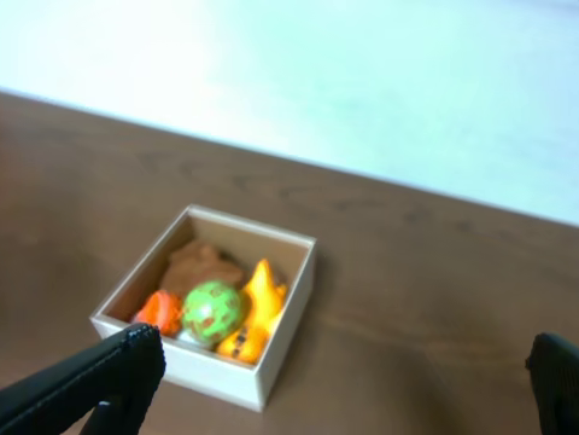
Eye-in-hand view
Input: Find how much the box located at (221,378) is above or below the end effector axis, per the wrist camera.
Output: down 25.3 centimeters
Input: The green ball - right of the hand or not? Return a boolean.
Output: false
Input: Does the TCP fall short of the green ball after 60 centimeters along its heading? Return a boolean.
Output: false
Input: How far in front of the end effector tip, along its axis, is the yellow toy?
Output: about 25.7 centimeters
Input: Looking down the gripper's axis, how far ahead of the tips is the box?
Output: about 22.8 centimeters
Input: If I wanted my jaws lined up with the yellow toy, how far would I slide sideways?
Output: left 11.1 centimeters
